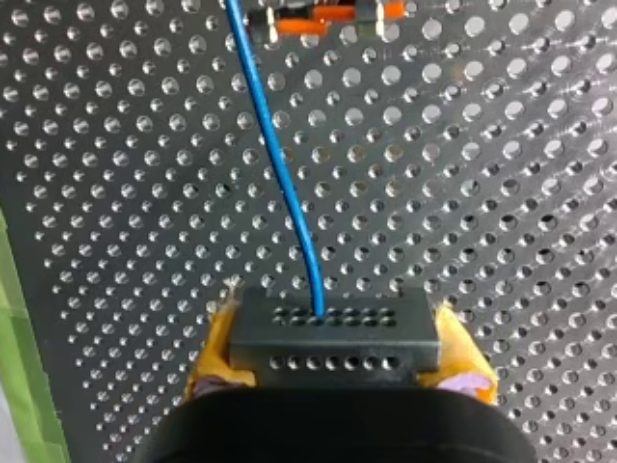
**Question:** The spot at (396, 157) or the black connector located at (328, 332), which one's closer? Reply in plain English.
**Answer:** Of the black connector located at (328, 332) and the spot at (396, 157), the lower depth value goes to the black connector located at (328, 332).

**Question:** The spot at (614, 81) or the spot at (205, 101), which one's closer? Reply in plain English.
**Answer:** Of the spot at (205, 101) and the spot at (614, 81), the lower depth value goes to the spot at (614, 81).

**Question:** The spot at (398, 107) or the spot at (141, 433), which one's closer? Reply in plain English.
**Answer:** Of the spot at (141, 433) and the spot at (398, 107), the lower depth value goes to the spot at (398, 107).

**Question:** Depth of the spot at (81, 54) from the viewer? Reply in plain English.
**Answer:** From the lens, the spot at (81, 54) is about 32.5 cm away.

**Question:** Guess how far the spot at (189, 137) is from the lens. Reply in plain English.
**Answer:** From where the picture was taken, the spot at (189, 137) is about 33.1 cm away.

